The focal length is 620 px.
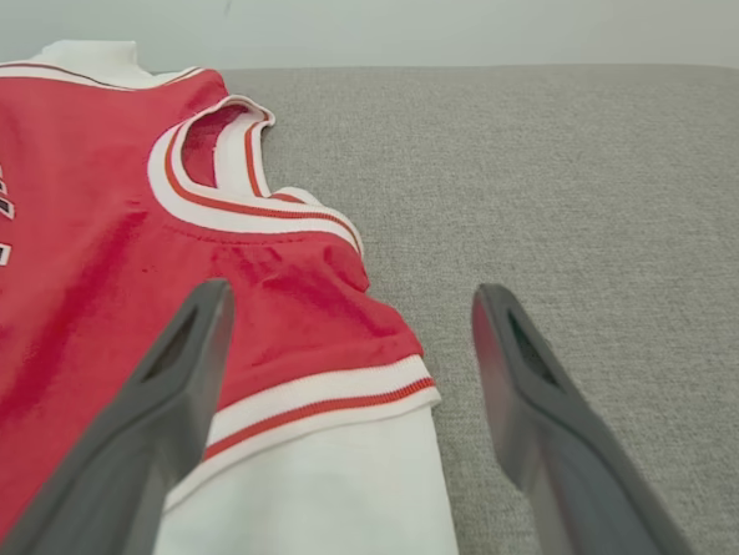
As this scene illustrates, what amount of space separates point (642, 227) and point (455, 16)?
412 millimetres

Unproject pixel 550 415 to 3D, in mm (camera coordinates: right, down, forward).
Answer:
(23, 18, 82)

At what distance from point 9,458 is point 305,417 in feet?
0.255

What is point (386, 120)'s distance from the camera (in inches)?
13.05

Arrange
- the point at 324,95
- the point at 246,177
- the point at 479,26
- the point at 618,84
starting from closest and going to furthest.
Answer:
the point at 246,177
the point at 324,95
the point at 618,84
the point at 479,26

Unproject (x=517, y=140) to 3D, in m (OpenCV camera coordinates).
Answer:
(0.076, -0.071, 0.314)

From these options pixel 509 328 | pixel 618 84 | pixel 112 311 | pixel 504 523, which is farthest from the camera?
pixel 618 84

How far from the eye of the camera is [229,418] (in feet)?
0.550

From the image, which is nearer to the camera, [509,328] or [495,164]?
[509,328]

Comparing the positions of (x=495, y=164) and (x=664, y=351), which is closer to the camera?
(x=664, y=351)

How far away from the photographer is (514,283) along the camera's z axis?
22.8 centimetres

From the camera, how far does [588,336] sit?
0.697 feet

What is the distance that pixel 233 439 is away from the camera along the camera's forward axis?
0.541 ft

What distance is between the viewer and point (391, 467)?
17.0cm

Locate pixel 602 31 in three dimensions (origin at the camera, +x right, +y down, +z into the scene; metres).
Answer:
(0.238, -0.251, 0.608)

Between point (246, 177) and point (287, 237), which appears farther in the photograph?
point (246, 177)

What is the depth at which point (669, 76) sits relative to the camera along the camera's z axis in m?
0.419

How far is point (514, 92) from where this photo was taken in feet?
1.228

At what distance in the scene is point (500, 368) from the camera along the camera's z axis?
0.300 feet

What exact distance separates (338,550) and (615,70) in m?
0.393

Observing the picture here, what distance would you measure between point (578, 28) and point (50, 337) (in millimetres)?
588

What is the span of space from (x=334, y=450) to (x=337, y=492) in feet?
0.034

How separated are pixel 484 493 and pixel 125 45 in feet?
1.207
